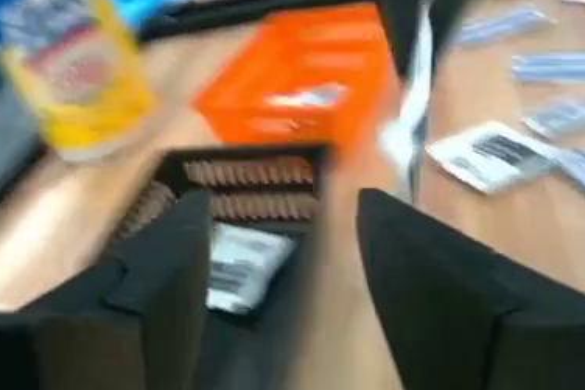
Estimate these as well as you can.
Input: how far in front of the tool tip is the black basket at (263, 179), along the approach
1: 113mm 2: 174mm
Output: 2
Input: am I lined up on the black basket at (263, 179) to within 50mm
1: Yes 2: No
Output: 2
